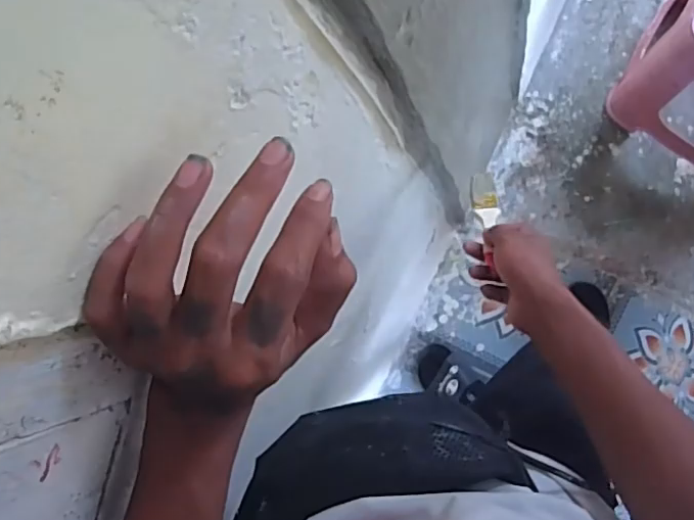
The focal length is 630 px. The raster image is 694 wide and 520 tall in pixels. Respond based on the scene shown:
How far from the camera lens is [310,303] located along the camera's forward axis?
0.28 metres

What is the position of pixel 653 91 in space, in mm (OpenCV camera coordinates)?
(567, -344, 1066)

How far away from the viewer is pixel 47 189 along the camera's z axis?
198 mm

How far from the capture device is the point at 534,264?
0.53 meters

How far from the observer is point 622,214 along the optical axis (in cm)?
126.9

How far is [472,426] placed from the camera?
428 millimetres

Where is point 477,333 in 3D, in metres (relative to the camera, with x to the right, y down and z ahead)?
(0.282, 0.156, 1.346)

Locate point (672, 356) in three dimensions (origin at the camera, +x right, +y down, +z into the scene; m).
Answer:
(0.705, 0.183, 1.225)

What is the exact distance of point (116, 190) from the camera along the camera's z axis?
0.24 m

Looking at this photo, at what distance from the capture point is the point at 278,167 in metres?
0.25

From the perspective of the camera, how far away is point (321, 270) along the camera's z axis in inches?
10.75

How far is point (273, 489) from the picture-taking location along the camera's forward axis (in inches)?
16.13
